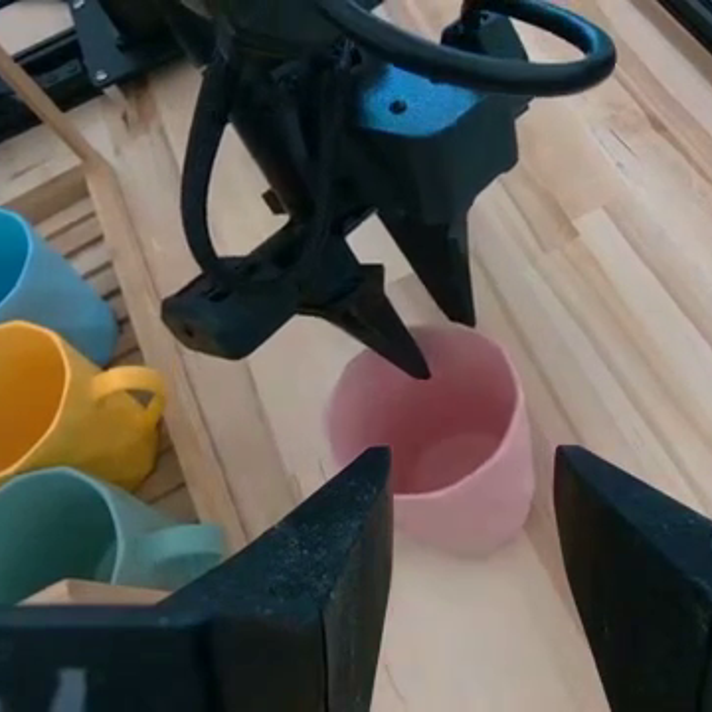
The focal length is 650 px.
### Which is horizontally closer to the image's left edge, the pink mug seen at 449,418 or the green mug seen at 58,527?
the green mug

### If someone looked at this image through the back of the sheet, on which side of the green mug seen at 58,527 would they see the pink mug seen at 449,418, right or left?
left

